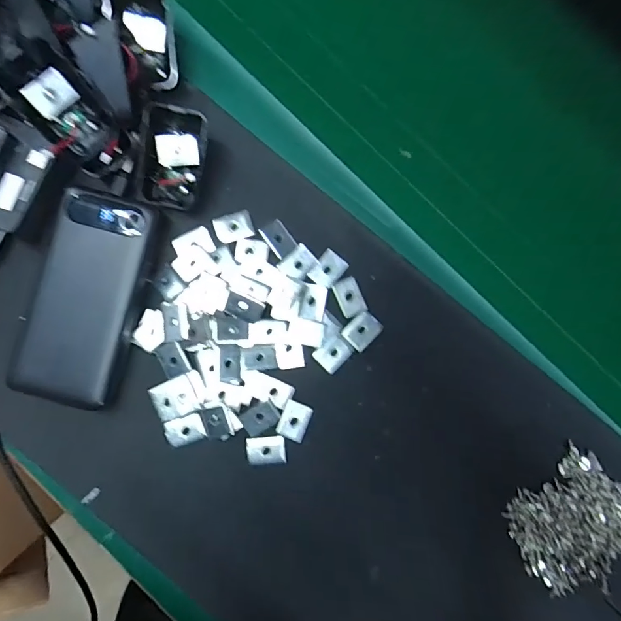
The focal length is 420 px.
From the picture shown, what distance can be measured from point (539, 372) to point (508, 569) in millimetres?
154

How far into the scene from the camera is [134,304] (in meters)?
0.31

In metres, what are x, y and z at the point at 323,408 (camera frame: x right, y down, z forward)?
(0.010, 0.077, 0.327)

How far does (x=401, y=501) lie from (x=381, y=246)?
0.20m

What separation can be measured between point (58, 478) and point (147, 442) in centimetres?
7.1

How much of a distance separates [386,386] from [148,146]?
0.26m

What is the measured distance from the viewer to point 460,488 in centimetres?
33.0

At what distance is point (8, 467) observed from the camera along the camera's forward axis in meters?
0.32

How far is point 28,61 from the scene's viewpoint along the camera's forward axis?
0.27 m

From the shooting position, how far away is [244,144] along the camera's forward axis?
13.58 inches

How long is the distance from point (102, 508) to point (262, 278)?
0.21m

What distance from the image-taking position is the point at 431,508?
33.2 cm

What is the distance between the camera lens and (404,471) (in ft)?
1.09

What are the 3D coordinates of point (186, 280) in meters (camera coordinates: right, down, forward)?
(-0.094, -0.023, 0.318)

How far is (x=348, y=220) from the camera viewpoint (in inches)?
13.25

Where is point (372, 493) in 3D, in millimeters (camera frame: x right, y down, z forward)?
(48, 142, 327)

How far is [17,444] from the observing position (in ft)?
1.04

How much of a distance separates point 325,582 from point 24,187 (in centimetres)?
37.0
